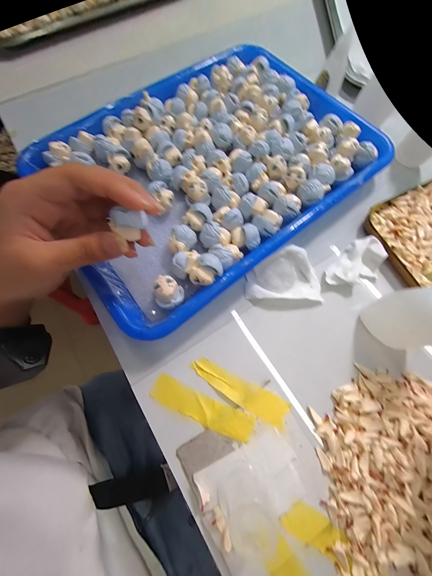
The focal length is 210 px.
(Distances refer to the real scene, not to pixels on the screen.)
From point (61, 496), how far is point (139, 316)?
0.605ft

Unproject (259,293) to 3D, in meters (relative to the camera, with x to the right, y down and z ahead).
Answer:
(0.040, 0.005, 0.198)

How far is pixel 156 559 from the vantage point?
0.776ft

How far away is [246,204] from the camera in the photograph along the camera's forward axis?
0.20 meters

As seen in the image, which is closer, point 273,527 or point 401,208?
point 273,527

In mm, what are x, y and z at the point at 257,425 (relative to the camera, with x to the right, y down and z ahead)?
(32, 106, 166)

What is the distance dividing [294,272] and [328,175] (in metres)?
0.10

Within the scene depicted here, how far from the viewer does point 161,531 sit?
24.7 centimetres

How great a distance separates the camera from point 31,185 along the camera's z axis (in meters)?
0.13

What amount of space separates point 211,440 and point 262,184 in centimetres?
23.2

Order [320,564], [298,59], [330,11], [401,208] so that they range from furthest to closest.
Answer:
[298,59], [330,11], [401,208], [320,564]

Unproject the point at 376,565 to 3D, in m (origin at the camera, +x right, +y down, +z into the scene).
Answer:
(0.106, 0.182, 0.141)

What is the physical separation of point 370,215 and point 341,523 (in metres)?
0.26

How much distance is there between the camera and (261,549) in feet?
0.47

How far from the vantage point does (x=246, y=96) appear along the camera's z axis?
0.25 m

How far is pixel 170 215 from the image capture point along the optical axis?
218 millimetres

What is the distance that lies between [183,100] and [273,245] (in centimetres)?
20.8

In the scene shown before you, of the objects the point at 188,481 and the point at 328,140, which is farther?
the point at 328,140

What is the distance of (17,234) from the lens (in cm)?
12.9

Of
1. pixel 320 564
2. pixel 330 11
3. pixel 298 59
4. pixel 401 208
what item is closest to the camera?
pixel 320 564

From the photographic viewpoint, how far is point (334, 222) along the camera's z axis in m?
0.23

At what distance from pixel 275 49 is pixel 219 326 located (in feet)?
1.88
